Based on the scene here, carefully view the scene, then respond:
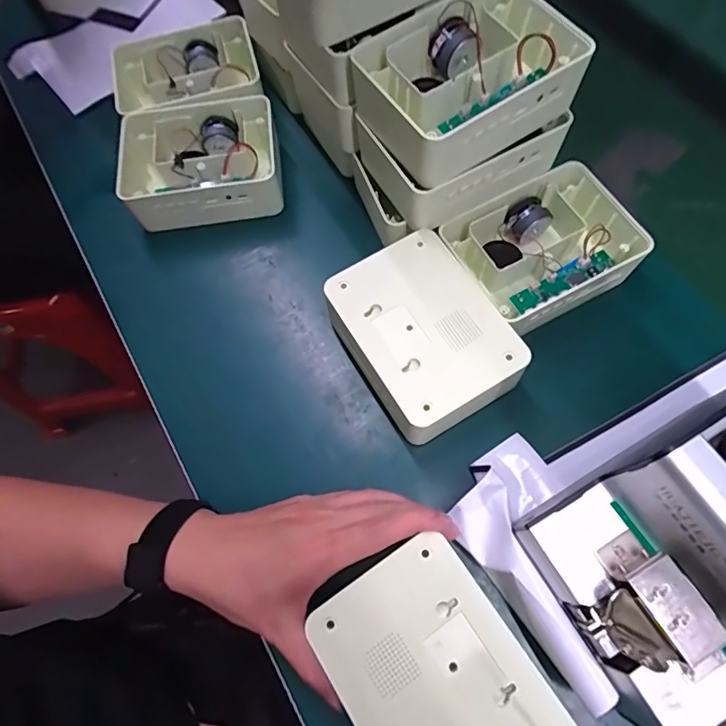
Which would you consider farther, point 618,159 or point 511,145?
point 618,159

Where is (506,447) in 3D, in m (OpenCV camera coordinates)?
(0.111, 0.065, 0.377)

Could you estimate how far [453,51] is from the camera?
1.181ft

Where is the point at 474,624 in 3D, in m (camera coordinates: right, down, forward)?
(0.066, 0.155, 0.288)

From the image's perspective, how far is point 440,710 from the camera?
0.896 ft

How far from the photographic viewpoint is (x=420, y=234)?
1.273ft

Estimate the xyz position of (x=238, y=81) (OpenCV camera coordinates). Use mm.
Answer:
(-125, -283, 488)

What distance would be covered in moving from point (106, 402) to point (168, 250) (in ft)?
2.311

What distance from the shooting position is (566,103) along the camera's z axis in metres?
0.358

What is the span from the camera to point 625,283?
42.4 centimetres

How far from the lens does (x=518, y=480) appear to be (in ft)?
1.219

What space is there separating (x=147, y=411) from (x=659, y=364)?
1.011m

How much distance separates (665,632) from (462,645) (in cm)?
10.6

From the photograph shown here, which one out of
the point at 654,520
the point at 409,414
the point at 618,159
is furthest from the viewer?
the point at 618,159

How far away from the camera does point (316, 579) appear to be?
11.72 inches

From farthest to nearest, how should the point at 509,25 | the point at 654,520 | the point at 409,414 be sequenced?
the point at 509,25
the point at 409,414
the point at 654,520

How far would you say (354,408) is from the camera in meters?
0.397

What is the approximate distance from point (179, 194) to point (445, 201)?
23.4 cm

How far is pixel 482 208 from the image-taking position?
0.405 meters

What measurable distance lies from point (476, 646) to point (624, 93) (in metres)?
0.619

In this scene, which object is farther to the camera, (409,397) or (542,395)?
(542,395)

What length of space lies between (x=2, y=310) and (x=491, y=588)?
83.9cm
